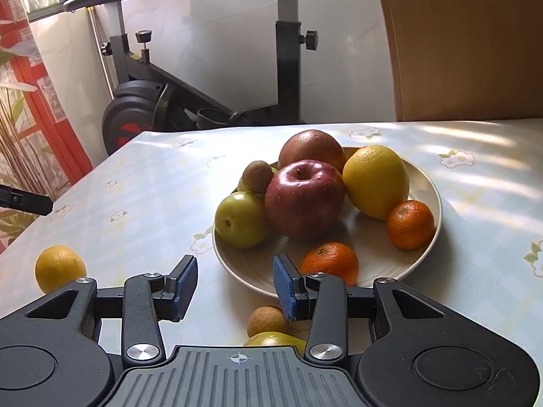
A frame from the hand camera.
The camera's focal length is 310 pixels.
### Is the lemon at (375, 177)'s pixel x-coordinate less than half the image width?
no

### If the lemon were slid sideways to the farther side edge of the photo, which edge would it reach, right or left?
left

